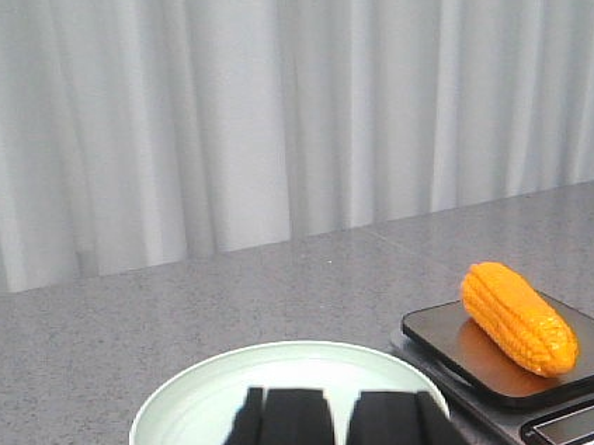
If this photo were flipped top-to-bottom, on which side of centre would the plate near [181, 426] be: right or left?
[A] left
[B] right
A
If the photo were flipped vertically, which side would the corn be on, left or right?
[A] left
[B] right
B
